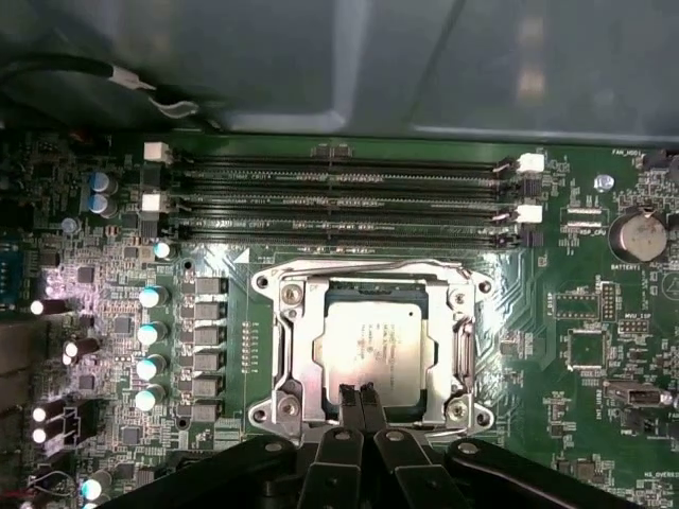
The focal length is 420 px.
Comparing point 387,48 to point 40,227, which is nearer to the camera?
point 387,48

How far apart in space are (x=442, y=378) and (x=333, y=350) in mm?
47

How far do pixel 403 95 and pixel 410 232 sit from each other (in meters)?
0.057

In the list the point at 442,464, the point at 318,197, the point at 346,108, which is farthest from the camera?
the point at 318,197

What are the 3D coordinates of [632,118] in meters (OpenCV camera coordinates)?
(0.113, -0.055, 0.159)

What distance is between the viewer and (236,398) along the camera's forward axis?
17.9 centimetres

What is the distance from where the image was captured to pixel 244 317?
0.180 metres

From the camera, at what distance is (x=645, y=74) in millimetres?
126

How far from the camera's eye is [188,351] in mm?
178

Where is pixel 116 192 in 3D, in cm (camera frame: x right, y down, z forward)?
(-9.6, -3.0, 18.1)

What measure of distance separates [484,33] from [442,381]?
12.7cm

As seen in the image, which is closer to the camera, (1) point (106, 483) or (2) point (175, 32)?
(2) point (175, 32)

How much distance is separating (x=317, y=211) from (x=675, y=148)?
159 mm

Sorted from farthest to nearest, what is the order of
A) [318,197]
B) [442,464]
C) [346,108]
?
1. [318,197]
2. [346,108]
3. [442,464]

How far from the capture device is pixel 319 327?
0.173 metres

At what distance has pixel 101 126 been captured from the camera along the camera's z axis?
0.580 ft

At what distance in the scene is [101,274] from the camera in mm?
179

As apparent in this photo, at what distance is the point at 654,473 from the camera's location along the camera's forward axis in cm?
18.1

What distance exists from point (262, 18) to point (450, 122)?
88 mm

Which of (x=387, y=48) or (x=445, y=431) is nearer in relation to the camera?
(x=387, y=48)

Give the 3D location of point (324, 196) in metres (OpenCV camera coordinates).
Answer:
(-0.006, -0.028, 0.180)

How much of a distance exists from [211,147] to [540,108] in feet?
0.435

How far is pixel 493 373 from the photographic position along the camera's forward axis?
181 millimetres
